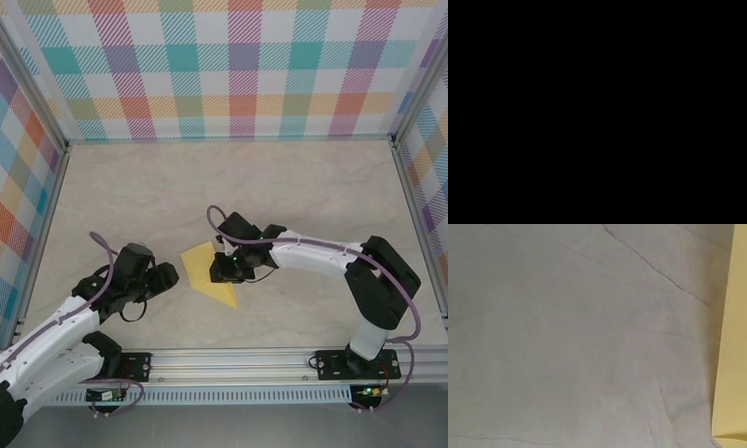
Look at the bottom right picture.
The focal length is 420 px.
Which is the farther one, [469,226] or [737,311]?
[737,311]

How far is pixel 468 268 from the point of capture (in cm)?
14.7

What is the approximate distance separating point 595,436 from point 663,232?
0.283 ft

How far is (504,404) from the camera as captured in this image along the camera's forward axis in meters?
0.15

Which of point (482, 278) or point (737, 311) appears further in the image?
point (737, 311)

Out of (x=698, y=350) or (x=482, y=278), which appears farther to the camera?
(x=698, y=350)

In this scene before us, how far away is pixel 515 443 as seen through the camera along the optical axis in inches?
6.04

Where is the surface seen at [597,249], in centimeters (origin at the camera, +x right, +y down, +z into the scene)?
(0.0, -3.3, 16.1)

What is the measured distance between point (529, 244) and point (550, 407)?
2.31 inches

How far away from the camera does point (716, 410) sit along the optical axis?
18.1 centimetres

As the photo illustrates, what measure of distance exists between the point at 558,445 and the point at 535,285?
5.9cm

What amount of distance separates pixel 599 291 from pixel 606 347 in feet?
0.07

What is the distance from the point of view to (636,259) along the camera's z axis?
6.55 inches

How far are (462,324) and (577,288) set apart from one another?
0.04 m

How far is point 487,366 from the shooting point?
150 millimetres

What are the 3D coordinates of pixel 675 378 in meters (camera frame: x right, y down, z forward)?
(0.033, 0.018, 0.174)

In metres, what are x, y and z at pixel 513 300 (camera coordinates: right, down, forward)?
(-0.029, -0.012, 0.152)

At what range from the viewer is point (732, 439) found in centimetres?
18.4

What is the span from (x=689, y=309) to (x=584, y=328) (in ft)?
0.15

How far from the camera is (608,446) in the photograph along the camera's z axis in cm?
16.5

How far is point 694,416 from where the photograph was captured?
178 mm
